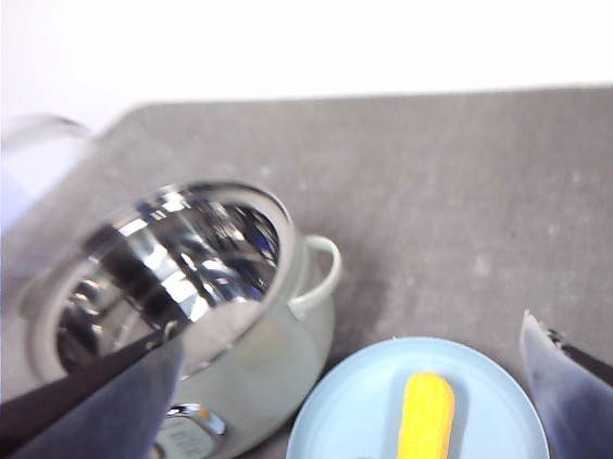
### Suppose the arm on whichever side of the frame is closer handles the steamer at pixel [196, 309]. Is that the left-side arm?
Yes

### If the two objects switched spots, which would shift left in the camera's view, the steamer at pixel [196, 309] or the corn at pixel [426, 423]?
The corn

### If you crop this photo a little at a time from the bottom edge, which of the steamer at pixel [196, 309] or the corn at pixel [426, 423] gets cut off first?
The corn

